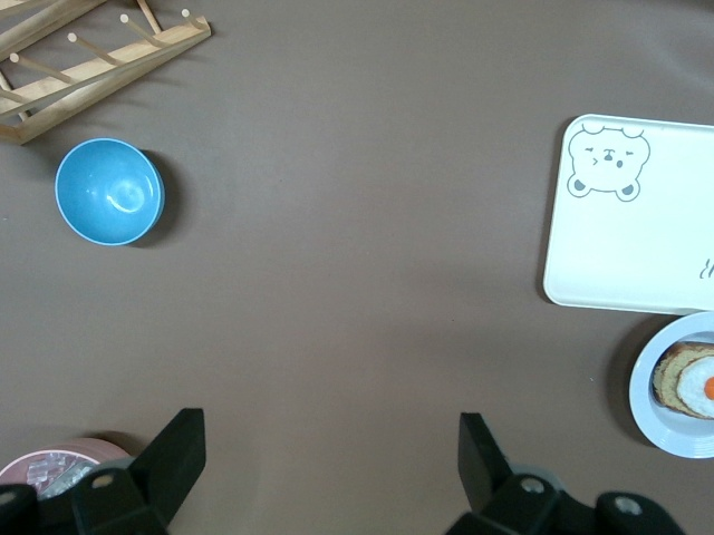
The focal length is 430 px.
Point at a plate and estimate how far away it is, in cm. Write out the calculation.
Pixel: (630, 244)
Endpoints: (627, 309), (643, 119)
Span in the image = √((643 - 627)² + (309 - 119)²) = 191 px
Physical span ≈ 26.8 cm
Distance = focal length × physical span / span in the image = 430 × 26.8 / 191 = 60.3 cm
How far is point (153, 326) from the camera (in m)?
0.62
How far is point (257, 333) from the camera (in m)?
0.63
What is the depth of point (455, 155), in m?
0.60
